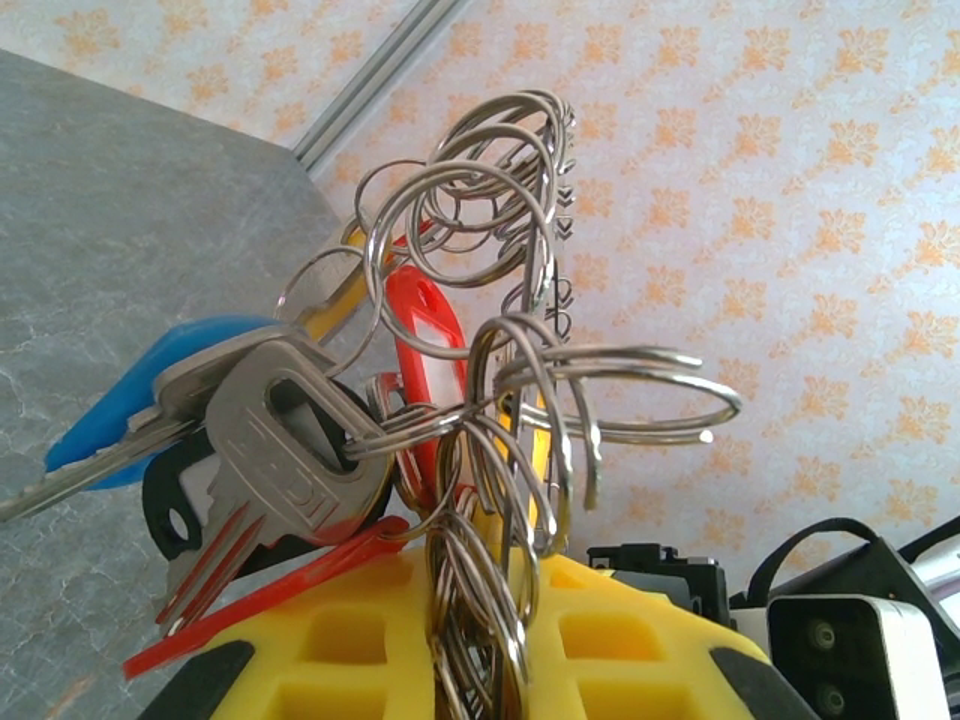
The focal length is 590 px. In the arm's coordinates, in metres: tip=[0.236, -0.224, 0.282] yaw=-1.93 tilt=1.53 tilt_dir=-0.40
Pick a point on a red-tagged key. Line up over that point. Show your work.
Red-tagged key: at (368, 543)
Where the gripper would land: below the picture
Offset right in the picture ≈ -0.020 m
Offset up in the picture ≈ -0.003 m
Picture right, in the arm's axes = (cos(yaw), sin(yaw)) = (cos(-1.93), sin(-1.93)) = (-0.352, -0.936)
Picture up, in the arm's axes = (-sin(yaw), cos(yaw)) = (0.936, -0.352)
Move = offset right × picture right + offset up × picture up = -0.020 × (-0.352, -0.936) + (-0.003) × (0.936, -0.352) = (0.004, 0.020) m
Target = tip + move = (0.236, -0.224) + (0.004, 0.020) = (0.240, -0.204) m
Length of the move = √(0.004² + 0.020²) = 0.02040 m
Lined up to begin with (within 0.02 m)? 0.02040 ≥ 0.02, so no
